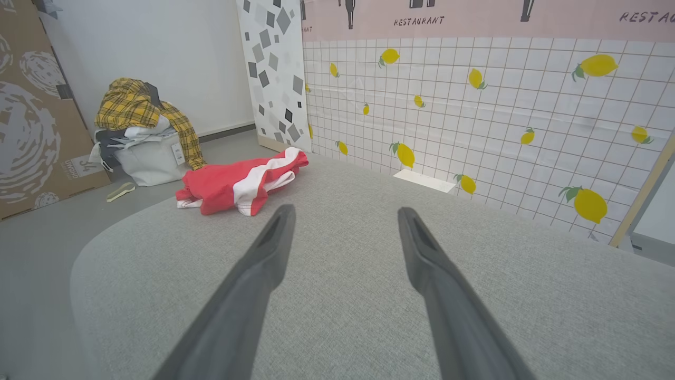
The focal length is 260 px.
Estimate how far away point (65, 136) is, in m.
1.209
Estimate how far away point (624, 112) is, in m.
0.593
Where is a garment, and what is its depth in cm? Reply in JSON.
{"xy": [223, 186], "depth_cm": 39.5}
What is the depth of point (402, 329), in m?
0.242
